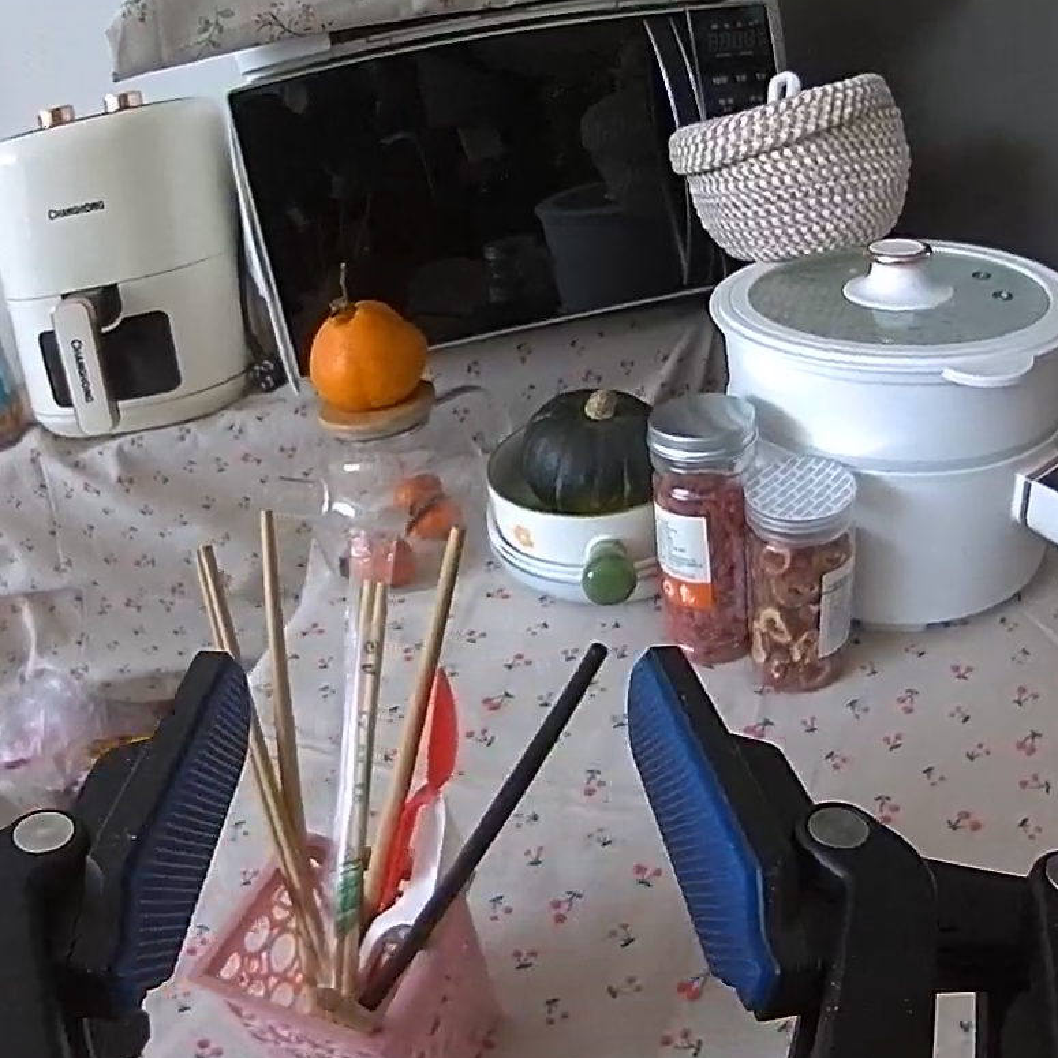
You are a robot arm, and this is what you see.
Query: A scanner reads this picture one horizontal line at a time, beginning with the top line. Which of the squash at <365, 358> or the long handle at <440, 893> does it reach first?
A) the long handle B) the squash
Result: B
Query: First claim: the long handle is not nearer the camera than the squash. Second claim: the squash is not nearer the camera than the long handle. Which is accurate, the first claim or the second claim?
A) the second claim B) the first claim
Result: A
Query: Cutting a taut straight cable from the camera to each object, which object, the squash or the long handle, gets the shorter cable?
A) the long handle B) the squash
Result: A
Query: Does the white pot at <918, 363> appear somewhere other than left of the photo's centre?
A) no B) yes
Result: B
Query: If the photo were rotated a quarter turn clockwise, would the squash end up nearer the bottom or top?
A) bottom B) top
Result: B
